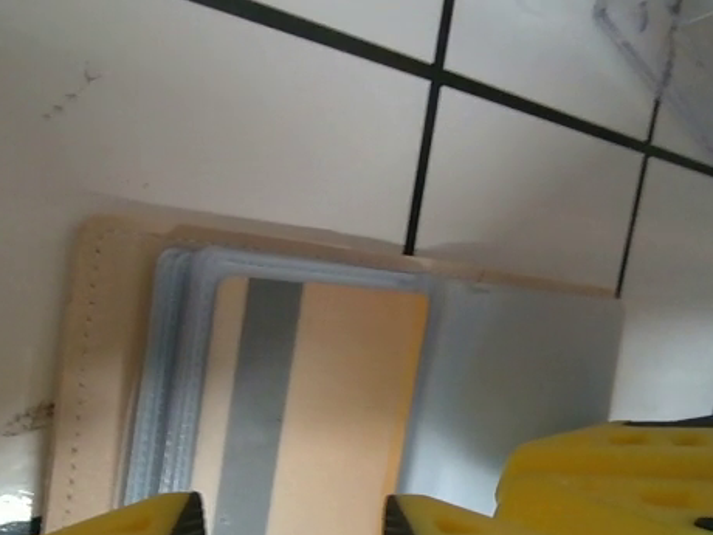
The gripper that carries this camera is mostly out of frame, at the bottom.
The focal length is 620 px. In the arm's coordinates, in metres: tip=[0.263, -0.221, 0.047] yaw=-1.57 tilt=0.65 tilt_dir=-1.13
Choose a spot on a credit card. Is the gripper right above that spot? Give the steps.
Credit card: pixel (312, 433)
Where the gripper would land: (207, 452)
Gap right in the picture: about 0.024 m
Gap up in the picture: about -0.001 m
Picture right, in the arm's axes = (cos(yaw), sin(yaw)) = (cos(-1.57), sin(-1.57)) = (0.001, -1.000)
Picture up, in the arm's axes = (-sin(yaw), cos(yaw)) = (1.000, 0.001)
Move = gap right * picture right + gap up * picture up = 0.024 * (0.001, -1.000) + (-0.001) * (1.000, 0.001) = (-0.001, -0.024) m
Target = tip + move = (0.263, -0.221) + (-0.001, -0.024) = (0.262, -0.245) m
Distance to move = sqrt((-0.001)^2 + (-0.024)^2) = 0.024 m
Lined up (within 0.02 m)? 0.024 >= 0.02, so no
